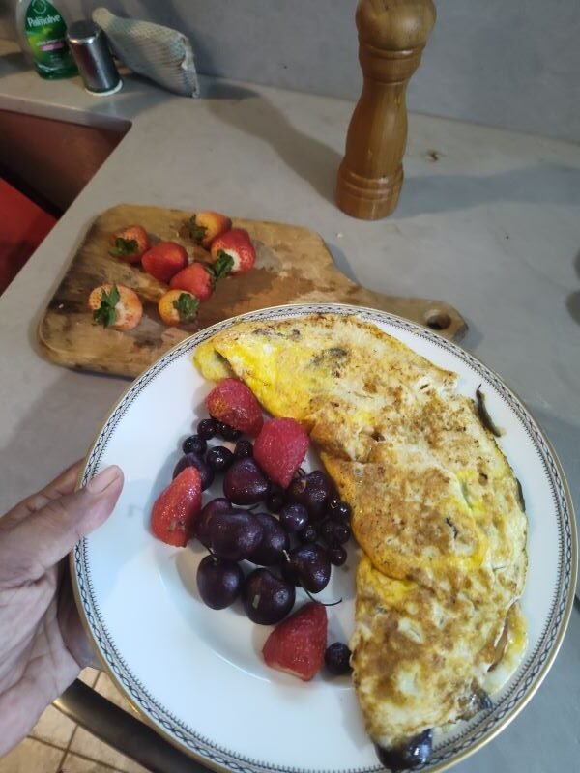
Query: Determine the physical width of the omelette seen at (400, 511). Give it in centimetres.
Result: Probably around 9 cm.
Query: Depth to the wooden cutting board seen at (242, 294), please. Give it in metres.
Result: Approximately 0.51 m.
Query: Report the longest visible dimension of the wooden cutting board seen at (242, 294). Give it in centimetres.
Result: My estimate is 31 cm.
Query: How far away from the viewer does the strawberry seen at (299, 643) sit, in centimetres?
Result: Approximately 34 cm.
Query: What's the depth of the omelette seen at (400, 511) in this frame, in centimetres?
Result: Somewhere near 36 cm.
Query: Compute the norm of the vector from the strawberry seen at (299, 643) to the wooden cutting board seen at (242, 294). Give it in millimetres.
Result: approx 271 mm
